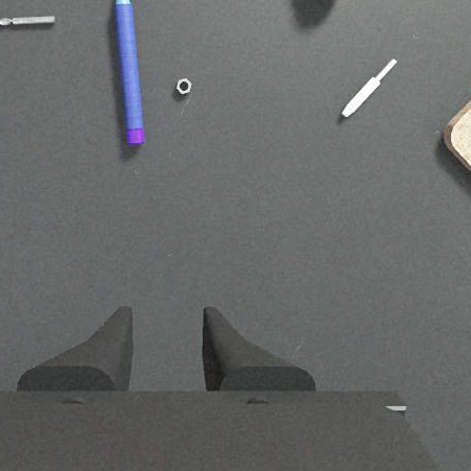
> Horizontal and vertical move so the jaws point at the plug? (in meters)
Correction is 0.143m right and 0.066m up.
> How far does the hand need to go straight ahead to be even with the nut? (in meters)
It's 0.248m.
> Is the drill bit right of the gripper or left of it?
Left for the drill bit.
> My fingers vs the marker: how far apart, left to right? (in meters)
Just about 0.027m left.
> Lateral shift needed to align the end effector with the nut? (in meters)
0.014m right to line up with the nut.
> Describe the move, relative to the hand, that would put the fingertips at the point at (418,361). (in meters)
To get to the point at (418,361): 0.213m right, 0.157m down and 0.250m forward.
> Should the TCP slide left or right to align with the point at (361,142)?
Should be right.
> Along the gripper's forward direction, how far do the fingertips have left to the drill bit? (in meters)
Roughly 0.249m ahead of the tips.
